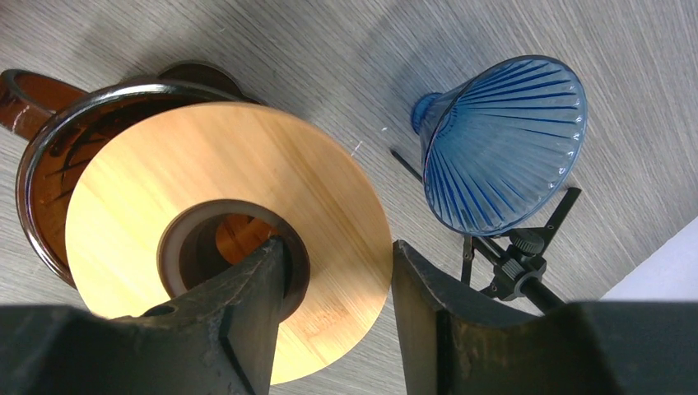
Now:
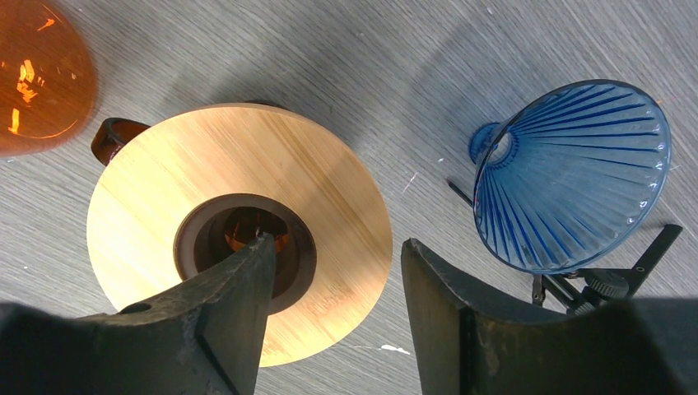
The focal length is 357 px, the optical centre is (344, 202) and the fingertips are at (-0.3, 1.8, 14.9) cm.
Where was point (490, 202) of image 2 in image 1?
[433, 170]
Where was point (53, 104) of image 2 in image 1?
out of view
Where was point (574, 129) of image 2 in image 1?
[507, 101]
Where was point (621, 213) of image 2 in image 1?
[544, 178]
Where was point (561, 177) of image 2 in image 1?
[492, 145]
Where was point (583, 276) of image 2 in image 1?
[508, 236]
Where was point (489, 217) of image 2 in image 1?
[434, 184]
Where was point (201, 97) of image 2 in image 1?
[123, 54]
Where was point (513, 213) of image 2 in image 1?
[452, 179]
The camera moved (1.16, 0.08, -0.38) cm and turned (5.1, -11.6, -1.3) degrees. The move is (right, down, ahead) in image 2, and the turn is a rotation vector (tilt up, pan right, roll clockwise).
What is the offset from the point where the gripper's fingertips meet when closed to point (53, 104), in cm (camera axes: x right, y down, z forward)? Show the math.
Same point in image 1: out of view, so can't triangulate
Estimated depth ~ 19.1 cm
Right of the camera ~ -15.8 cm
Down from the camera ~ -5.3 cm
Offset = (right, down, depth) - fingertips = (-15.8, -5.3, 19.1) - (-0.3, 1.8, 14.9) = (-15.5, -7.1, 4.2) cm
Is that point where the fingertips would close? no
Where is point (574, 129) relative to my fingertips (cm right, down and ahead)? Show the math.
Same point in image 1: (507, 101)
Lens distortion: small
With the camera's turn undone = (507, 101) rotated by (-5.1, 11.6, 1.3) degrees = (602, 129)
Parallax in x = 602 - 574 = 28 px
Pixels from centre = 602 - 344 = 258 px
Depth = (focal length * move right - pixels from centre * move ahead) / parallax = (357 * 1.16 - 258 * (-0.38)) / 28 = (414.12 - (-98.04)) / 28 = 512.16 / 28 = 18.3 cm
Right of the camera = (x - centre x) * depth / focal length = (574 - 344) * 18.3 / 357 = 11.8 cm
Down from the camera = (y - centre y) * depth / focal length = (129 - 202) * 18.3 / 357 = -3.7 cm
Offset = (right, down, depth) - fingertips = (11.8, -3.7, 18.3) - (-0.3, 1.8, 14.9) = (12.1, -5.5, 3.4) cm
Is that point where the fingertips would close? no
